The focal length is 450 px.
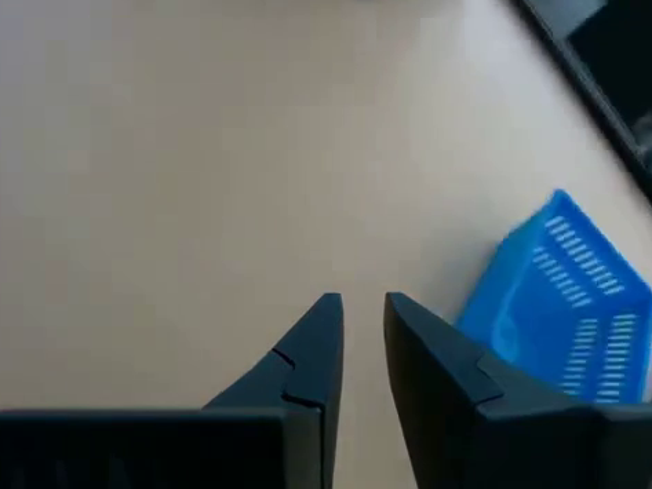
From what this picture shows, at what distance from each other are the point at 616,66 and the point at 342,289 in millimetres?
2598

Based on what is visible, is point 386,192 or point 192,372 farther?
point 386,192

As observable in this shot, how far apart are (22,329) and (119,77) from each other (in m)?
0.139

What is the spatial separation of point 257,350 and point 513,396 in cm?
17.3

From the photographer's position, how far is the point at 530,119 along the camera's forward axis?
42.7 centimetres

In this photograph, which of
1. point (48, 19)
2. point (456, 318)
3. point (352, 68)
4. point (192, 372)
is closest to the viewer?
point (192, 372)

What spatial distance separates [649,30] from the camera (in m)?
2.064

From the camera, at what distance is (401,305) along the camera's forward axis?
0.320 feet

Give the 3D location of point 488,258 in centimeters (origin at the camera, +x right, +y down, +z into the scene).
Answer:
(11.8, 1.0, 32.5)

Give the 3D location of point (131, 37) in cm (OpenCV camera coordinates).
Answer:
(-11.0, -11.7, 25.5)

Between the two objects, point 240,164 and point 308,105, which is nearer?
point 240,164

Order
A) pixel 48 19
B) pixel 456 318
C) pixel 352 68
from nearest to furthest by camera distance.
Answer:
pixel 48 19 < pixel 456 318 < pixel 352 68

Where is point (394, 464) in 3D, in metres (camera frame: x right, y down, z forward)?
(0.036, 0.114, 0.232)

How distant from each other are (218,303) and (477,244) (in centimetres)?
19.6

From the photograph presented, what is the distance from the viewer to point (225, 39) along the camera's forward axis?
0.941ft

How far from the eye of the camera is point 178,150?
0.242 metres

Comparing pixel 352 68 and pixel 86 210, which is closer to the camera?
pixel 86 210

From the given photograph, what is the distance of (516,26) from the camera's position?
1.601 feet

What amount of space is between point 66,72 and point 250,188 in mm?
108

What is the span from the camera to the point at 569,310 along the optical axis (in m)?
0.327

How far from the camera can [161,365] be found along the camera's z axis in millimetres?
199

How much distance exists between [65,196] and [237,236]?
0.268 ft

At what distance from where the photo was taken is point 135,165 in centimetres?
22.8
